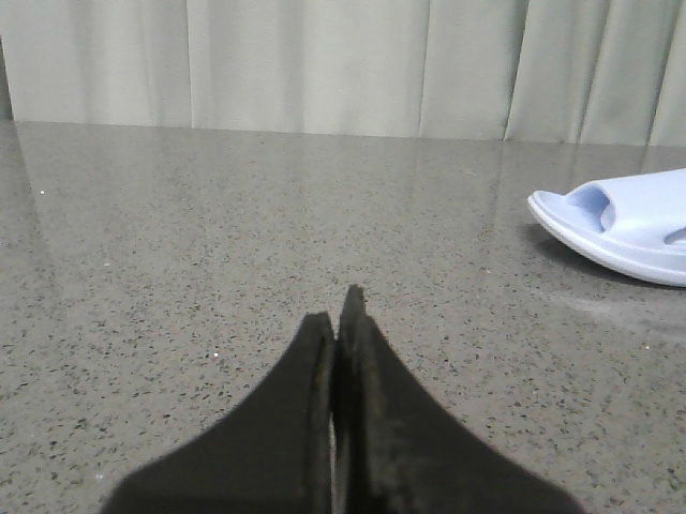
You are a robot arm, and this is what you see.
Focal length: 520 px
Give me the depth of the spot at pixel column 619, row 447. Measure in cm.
Estimated at 21.5 cm.

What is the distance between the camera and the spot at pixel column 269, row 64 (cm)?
The camera is 69.9 cm from the spot at pixel column 269, row 64.

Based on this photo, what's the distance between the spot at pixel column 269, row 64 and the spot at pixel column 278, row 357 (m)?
approx 0.525 m

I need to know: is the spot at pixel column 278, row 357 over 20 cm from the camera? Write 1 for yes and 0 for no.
1

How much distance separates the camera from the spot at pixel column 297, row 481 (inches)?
It's about 2.3 in away.

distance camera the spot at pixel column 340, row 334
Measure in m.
The spot at pixel column 340, row 334 sits about 0.123 m away.

